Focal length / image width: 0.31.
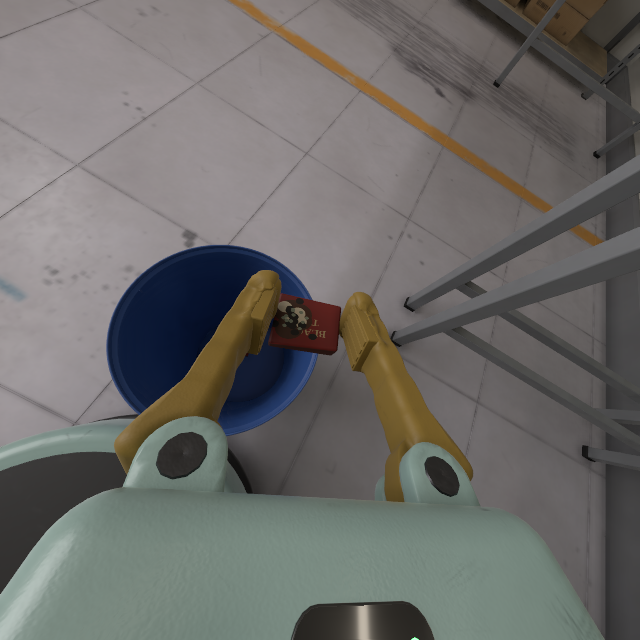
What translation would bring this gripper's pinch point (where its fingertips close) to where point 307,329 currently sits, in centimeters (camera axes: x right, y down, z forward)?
(-0.2, 1.5, -0.3)

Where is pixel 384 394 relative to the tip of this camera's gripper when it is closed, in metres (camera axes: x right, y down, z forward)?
(0.031, 0.039, -0.043)

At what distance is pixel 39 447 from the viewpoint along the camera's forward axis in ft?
0.866

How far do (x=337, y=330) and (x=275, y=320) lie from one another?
0.037 meters

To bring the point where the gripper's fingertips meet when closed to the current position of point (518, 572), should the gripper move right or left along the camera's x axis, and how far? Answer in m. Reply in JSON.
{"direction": "right", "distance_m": 0.038}

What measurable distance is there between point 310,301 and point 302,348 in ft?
0.099

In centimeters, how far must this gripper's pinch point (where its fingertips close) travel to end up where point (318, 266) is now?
53.4

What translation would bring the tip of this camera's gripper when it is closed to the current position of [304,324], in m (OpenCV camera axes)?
(-0.004, 0.012, -0.001)

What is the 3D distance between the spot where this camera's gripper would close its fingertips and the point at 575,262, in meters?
0.332

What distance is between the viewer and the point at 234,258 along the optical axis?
13.13 inches

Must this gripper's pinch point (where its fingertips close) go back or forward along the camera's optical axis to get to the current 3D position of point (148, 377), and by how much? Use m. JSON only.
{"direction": "forward", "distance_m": 0.163}

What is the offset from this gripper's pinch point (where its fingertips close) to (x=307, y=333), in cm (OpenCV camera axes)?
(-0.2, 1.7, -0.4)

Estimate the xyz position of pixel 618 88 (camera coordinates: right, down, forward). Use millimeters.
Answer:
(1947, -1510, 1498)

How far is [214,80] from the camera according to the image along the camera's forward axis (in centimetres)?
75.4

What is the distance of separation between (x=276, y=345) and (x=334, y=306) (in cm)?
4.3

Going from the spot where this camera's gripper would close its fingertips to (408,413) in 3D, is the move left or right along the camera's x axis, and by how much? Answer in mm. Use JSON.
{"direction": "right", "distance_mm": 35}

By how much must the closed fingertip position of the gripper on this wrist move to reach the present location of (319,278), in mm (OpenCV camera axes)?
(4, -107, 504)

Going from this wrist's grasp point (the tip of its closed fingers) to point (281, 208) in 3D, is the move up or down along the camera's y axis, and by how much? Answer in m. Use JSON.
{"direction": "up", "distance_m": 0.319}

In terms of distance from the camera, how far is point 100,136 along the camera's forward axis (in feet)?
1.979

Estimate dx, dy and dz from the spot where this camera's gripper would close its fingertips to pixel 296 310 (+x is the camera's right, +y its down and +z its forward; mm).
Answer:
(-9, 3, 2)
